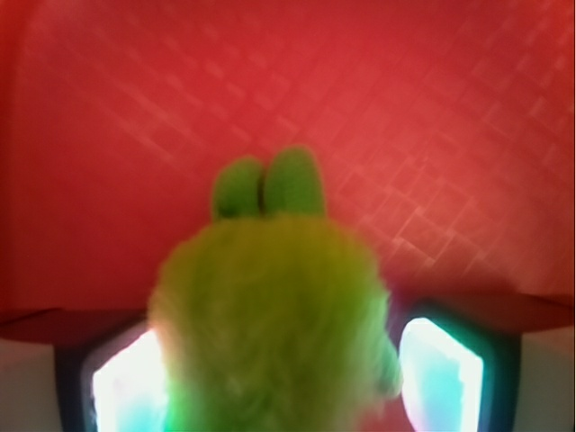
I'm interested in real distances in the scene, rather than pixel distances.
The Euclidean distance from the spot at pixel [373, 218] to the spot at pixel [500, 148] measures 0.04 metres.
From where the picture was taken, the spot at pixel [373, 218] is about 0.07 metres away.
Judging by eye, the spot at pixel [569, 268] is 0.07 metres from the camera.
